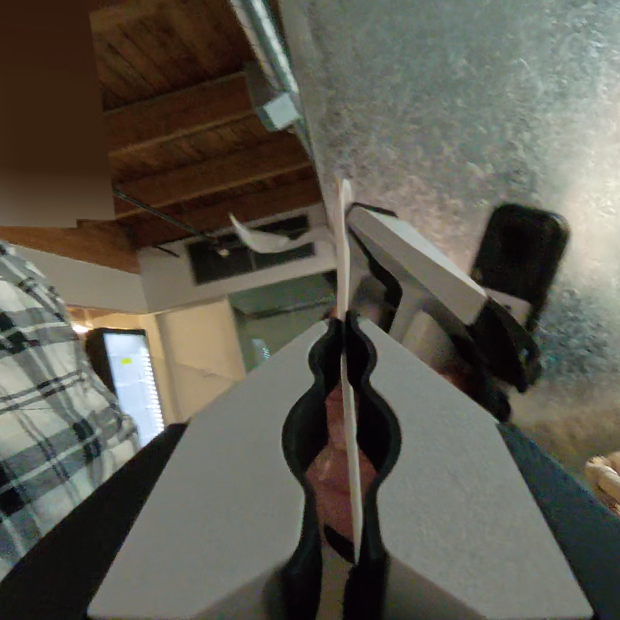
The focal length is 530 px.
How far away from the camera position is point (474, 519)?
72 mm

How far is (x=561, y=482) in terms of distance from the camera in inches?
3.05

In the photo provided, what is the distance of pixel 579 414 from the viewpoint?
0.652 metres

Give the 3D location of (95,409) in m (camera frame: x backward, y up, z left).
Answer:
(-0.344, -0.068, 0.137)

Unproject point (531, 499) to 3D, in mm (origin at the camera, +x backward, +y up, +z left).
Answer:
(-75, -29, -33)

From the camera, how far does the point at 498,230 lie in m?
0.293

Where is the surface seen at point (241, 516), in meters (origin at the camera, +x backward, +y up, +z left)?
(-0.074, -0.030, 0.010)

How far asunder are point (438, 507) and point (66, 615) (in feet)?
0.166

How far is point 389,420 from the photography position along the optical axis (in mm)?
94

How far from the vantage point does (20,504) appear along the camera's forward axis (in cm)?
25.7

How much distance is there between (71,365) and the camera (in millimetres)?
349

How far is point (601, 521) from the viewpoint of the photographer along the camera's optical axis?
0.231 feet

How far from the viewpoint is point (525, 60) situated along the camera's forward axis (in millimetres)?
698
